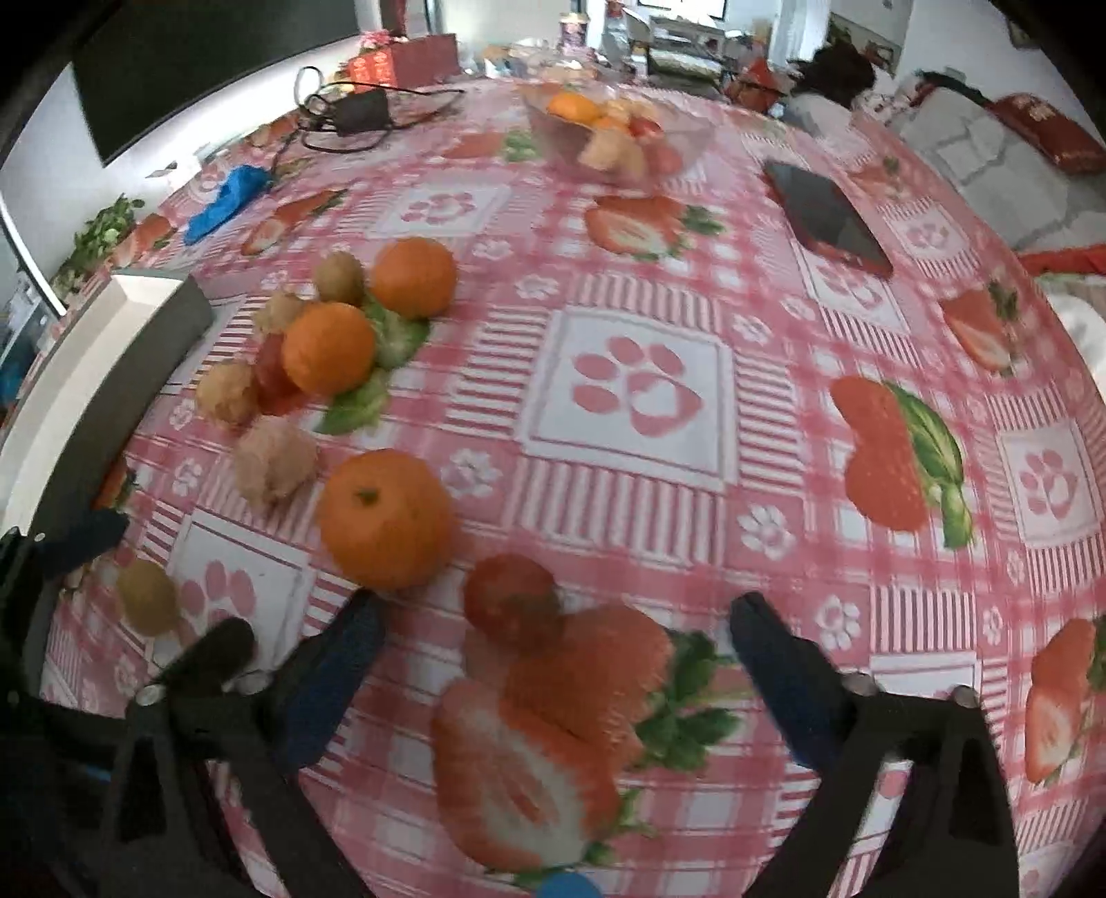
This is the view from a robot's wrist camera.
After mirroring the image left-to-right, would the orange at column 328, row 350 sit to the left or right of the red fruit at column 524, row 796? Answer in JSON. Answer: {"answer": "right"}
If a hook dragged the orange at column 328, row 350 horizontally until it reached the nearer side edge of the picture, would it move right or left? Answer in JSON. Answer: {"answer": "left"}
